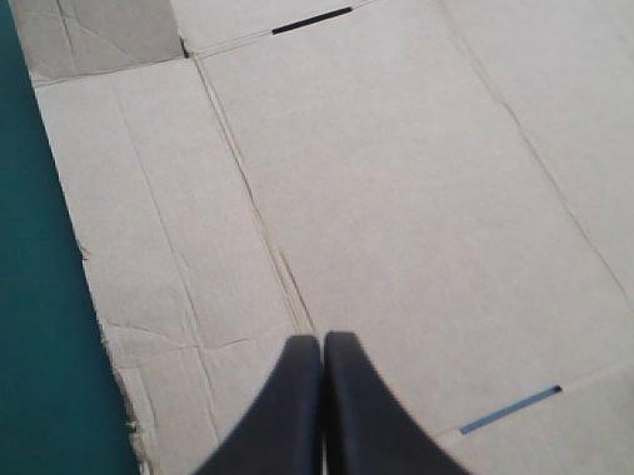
how far ahead of the gripper tips is the box at 422,199 along its axis
Round it.
about 25 centimeters
On which side, left or right, of the fingers is the box at 422,199?
right
